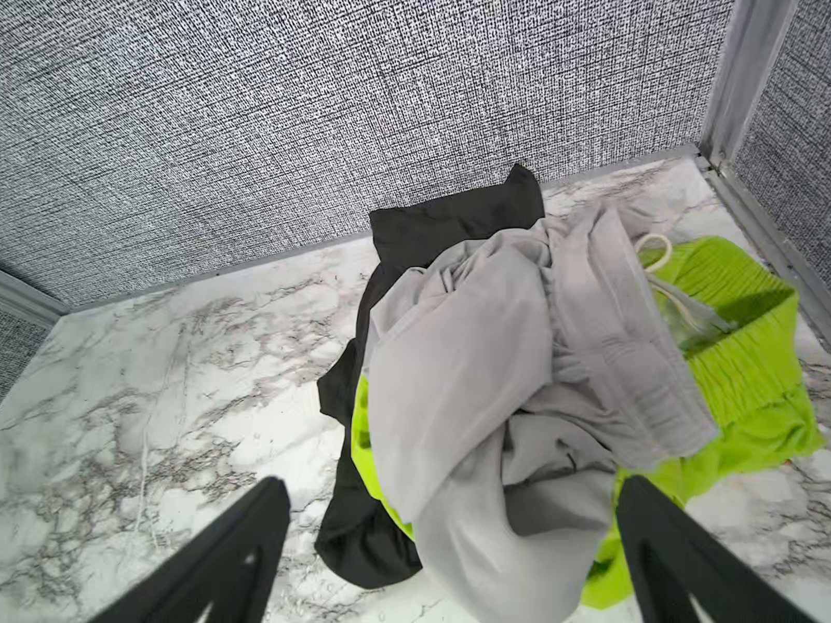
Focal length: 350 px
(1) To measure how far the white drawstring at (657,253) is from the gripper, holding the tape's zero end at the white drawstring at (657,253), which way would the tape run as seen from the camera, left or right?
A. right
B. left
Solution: B
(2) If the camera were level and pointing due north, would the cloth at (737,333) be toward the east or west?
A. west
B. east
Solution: B
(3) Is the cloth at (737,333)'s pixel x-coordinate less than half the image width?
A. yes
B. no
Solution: B
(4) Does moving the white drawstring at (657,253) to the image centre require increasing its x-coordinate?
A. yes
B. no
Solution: B
